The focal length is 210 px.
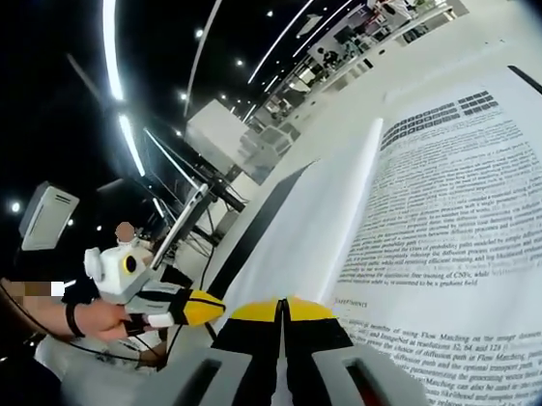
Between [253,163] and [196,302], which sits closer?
[196,302]

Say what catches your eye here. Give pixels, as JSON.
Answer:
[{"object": "printed page", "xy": [464, 198]}]

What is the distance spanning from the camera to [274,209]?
0.361 m

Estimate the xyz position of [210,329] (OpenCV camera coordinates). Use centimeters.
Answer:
(-8.4, 16.9, 22.7)

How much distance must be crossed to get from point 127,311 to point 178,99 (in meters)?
4.378

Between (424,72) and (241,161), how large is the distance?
419.2 centimetres

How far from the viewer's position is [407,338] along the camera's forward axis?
0.058 meters

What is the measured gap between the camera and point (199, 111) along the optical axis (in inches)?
170.87

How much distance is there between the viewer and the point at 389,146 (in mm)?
177

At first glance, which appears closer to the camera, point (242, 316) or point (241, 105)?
point (242, 316)

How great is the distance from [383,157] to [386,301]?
143 mm

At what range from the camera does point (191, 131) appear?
4.321m

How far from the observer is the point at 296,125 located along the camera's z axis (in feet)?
9.115

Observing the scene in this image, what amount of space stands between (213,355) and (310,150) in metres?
0.472

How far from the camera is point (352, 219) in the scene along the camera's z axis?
0.155 m

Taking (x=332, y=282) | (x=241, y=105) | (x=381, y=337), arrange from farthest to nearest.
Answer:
(x=241, y=105) > (x=332, y=282) > (x=381, y=337)

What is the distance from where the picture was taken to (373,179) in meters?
0.167

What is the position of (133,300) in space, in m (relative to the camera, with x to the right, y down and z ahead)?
(-0.180, 0.124, 0.199)
